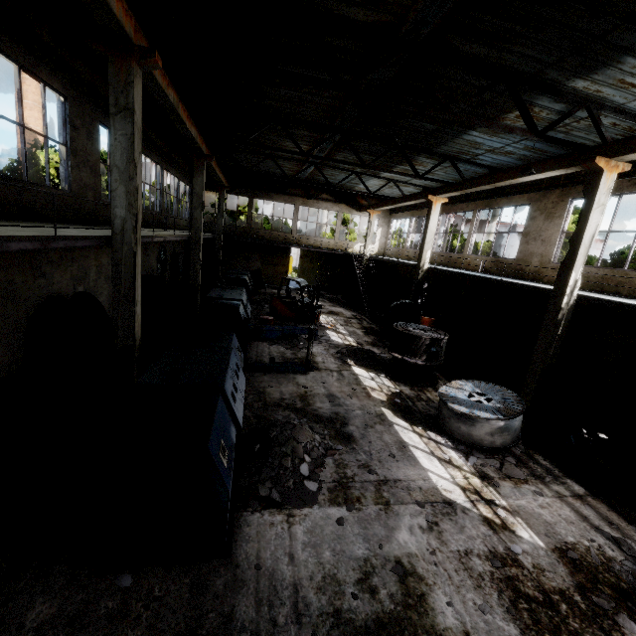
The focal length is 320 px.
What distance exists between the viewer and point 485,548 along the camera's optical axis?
5.27m

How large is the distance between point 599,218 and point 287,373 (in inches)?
415

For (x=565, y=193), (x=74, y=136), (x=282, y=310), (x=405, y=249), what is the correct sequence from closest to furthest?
(x=74, y=136), (x=565, y=193), (x=282, y=310), (x=405, y=249)

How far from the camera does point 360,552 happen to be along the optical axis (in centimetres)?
490

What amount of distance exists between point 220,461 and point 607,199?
12.0 metres

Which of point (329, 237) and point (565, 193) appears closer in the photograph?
point (565, 193)

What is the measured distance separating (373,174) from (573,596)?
22447 mm

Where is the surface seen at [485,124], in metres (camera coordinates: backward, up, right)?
(-8.83, 5.37, 4.65)

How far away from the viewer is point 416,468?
7.01m

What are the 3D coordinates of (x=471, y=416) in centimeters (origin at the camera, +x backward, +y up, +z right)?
(-784, -244, 379)

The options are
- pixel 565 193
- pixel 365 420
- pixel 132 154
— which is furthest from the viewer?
pixel 565 193

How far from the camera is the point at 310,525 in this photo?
17.2ft

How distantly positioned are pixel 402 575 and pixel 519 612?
5.13ft

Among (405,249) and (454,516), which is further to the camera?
(405,249)

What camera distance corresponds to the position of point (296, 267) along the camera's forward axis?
5169 centimetres

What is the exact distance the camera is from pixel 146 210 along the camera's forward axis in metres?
16.5

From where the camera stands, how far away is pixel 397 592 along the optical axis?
14.4 feet

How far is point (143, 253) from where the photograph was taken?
1661 cm

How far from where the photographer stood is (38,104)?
63.7 m

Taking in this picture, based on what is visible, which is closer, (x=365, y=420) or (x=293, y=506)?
(x=293, y=506)

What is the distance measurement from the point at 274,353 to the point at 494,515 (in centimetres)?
878

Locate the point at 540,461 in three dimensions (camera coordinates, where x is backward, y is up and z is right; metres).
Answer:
(-7.90, -3.57, 5.52)

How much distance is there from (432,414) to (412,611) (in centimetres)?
585
